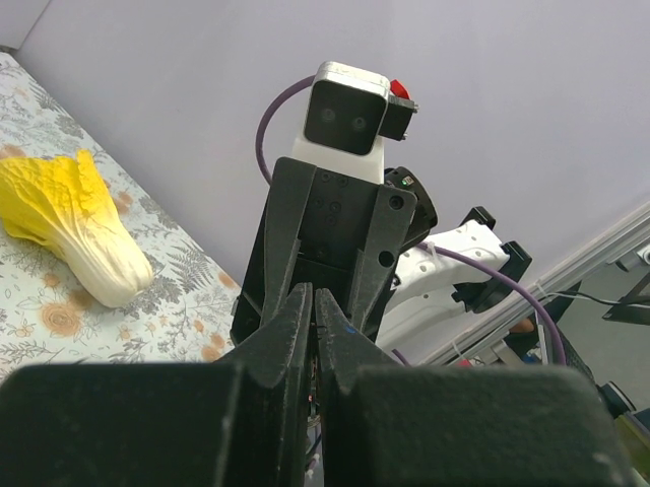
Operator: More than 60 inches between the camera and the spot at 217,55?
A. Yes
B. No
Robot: B. No
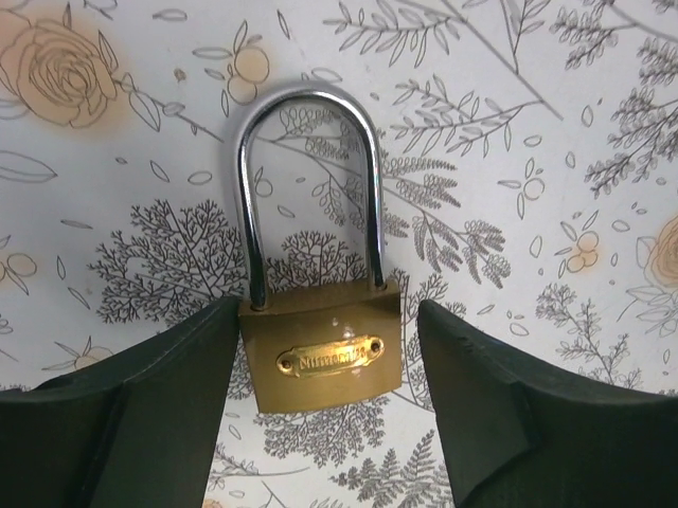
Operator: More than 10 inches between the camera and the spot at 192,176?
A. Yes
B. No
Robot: B. No
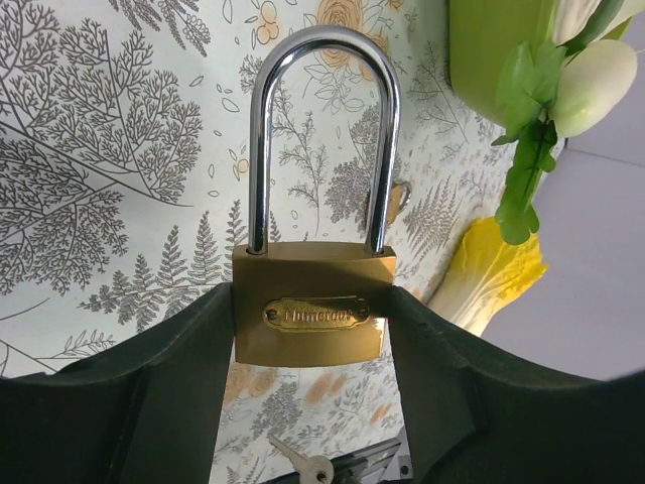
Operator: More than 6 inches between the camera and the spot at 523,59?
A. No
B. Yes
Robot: B. Yes
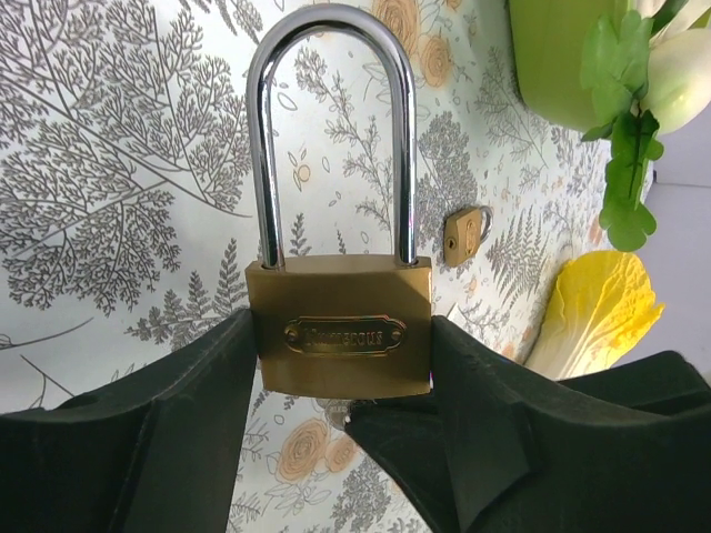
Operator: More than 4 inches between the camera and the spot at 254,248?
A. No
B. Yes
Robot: B. Yes
